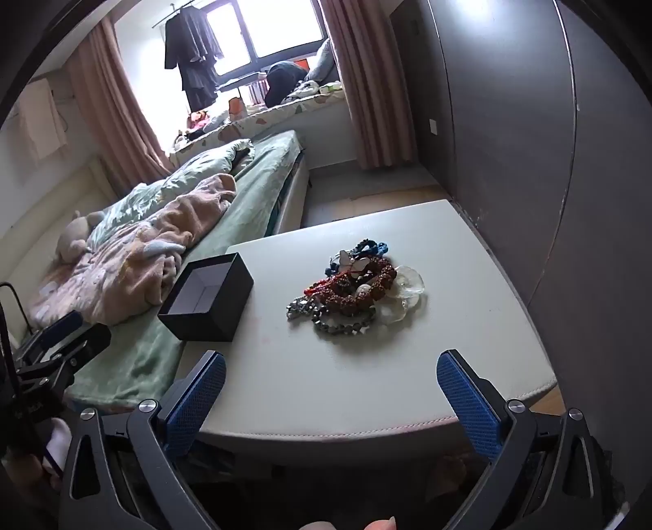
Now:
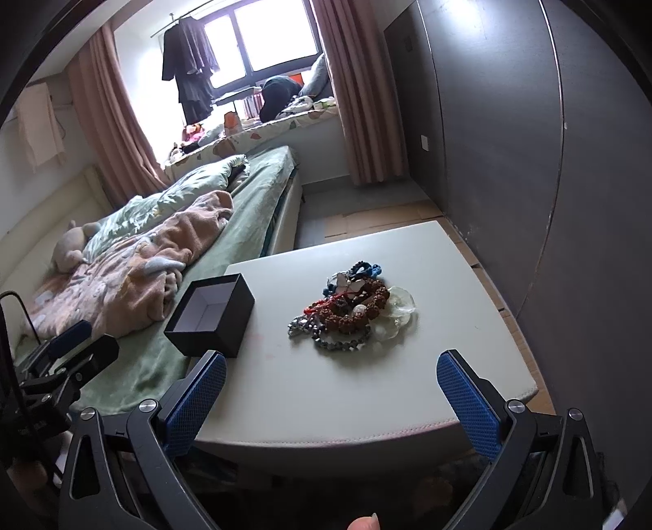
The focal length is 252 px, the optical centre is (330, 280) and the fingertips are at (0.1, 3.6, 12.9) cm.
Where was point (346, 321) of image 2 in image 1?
[348, 301]
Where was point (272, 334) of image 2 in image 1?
[270, 316]
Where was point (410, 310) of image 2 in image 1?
[419, 291]
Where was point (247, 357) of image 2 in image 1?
[243, 341]
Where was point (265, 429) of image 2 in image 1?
[261, 418]
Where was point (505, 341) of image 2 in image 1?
[522, 330]
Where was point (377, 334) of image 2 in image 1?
[383, 316]
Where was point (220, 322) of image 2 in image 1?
[214, 303]
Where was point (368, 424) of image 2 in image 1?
[370, 417]
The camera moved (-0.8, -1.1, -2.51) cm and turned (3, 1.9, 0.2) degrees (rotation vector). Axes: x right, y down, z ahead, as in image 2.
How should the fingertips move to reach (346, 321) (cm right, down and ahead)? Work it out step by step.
Same point in image 1: (348, 301)
Lens distortion: small
With the camera's turn undone = (348, 301) rotated by (-3, -1.9, -0.2) degrees = (340, 314)
Disparity in y = 314 − 321 = -7 px, too small to triangulate
Depth by eye ≈ 29.2 cm
Right of the camera = (x − centre x) × depth / focal length = (346 − 330) × 29.2 / 252 = 1.9 cm
Down from the camera = (y − centre y) × depth / focal length = (321 − 280) × 29.2 / 252 = 4.8 cm
Offset = (right, down, depth) − fingertips = (1.9, 4.8, 29.2) − (0.1, 3.6, 12.9) = (1.8, 1.2, 16.3) cm
Between the fingers? no
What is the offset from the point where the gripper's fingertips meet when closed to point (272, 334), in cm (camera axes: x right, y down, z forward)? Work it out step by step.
Same point in image 1: (270, 316)
Lens distortion: small
With the camera's turn undone = (270, 316) rotated by (-3, -1.9, -0.2) degrees = (261, 330)
Disparity in x = 261 − 272 = -11 px
Pixels from centre = 261 − 330 = -69 px
Depth = (focal length × move right − pixels from centre × move ahead) / disparity = (252 × (-0.8) − (-69) × (-2.51)) / (-11) = (-201.6 − 173.19) / (-11) = -374.79 / (-11) = 34.1 cm
Right of the camera ≈ -8.1 cm
Down from the camera ≈ 7.5 cm
Offset = (right, down, depth) − fingertips = (-8.1, 7.5, 34.1) − (0.1, 3.6, 12.9) = (-8.2, 3.9, 21.2) cm
Between the fingers? no
